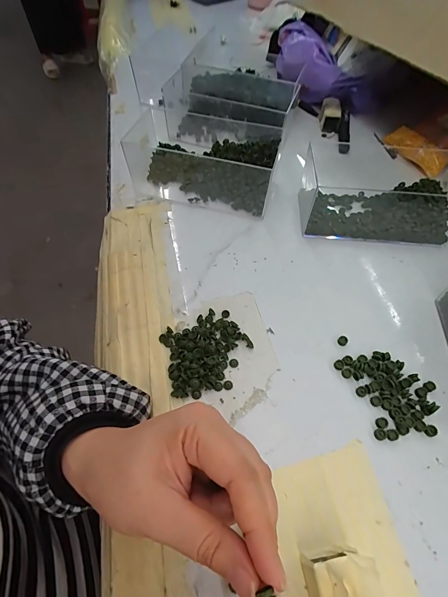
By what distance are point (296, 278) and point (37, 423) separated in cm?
26.5

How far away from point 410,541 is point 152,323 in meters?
0.258

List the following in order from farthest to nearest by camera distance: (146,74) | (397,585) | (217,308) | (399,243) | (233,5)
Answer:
(233,5)
(146,74)
(399,243)
(217,308)
(397,585)

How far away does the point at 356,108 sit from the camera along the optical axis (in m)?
0.534

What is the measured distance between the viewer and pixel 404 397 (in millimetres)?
269

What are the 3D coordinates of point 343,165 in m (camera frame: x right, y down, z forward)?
(0.183, -0.204, 0.481)

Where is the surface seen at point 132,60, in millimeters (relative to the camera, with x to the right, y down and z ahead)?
(-141, -368, 486)

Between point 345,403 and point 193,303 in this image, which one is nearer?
point 345,403

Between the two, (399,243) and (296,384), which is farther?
(399,243)

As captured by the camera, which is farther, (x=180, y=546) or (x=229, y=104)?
(x=229, y=104)

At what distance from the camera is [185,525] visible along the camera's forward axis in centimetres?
15.1

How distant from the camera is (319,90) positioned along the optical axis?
1.700ft

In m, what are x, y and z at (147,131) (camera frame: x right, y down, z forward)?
(-0.094, -0.206, 0.386)

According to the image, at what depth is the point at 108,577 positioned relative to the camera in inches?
8.06

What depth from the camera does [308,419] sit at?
0.261 m

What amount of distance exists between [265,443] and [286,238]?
228 mm

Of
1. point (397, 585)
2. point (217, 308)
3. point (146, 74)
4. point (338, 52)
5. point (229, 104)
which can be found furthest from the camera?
point (146, 74)

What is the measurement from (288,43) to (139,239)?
432mm

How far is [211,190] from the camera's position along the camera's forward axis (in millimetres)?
404

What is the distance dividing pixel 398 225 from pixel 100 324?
13.66 inches

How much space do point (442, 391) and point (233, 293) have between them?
208mm

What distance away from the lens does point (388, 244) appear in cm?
36.8

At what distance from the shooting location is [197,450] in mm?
161
